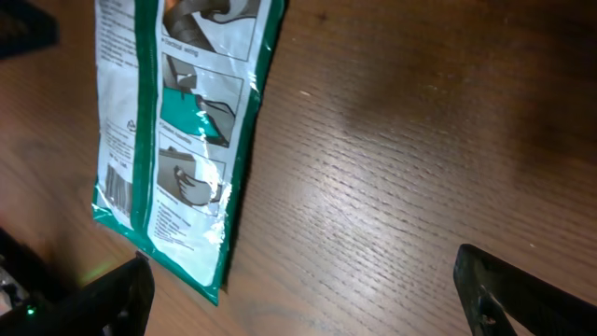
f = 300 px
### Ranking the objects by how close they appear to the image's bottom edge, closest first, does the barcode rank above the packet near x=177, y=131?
yes

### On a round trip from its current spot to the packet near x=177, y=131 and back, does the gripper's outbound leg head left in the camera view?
yes

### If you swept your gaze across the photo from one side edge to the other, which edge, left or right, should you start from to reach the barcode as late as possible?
right

